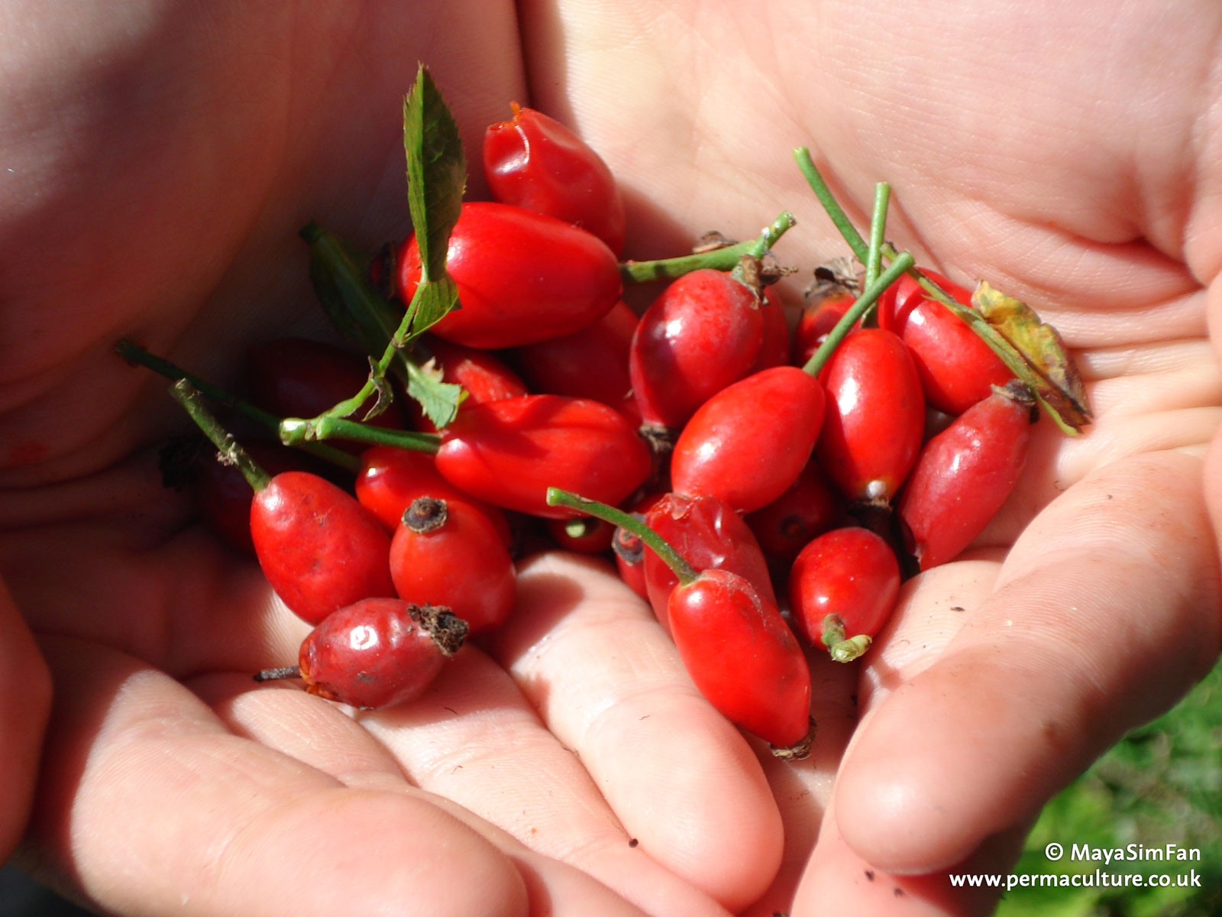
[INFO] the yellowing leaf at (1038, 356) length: 0.7 inches
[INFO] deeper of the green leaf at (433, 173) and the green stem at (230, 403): The green stem
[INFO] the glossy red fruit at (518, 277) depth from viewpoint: 5.2 inches
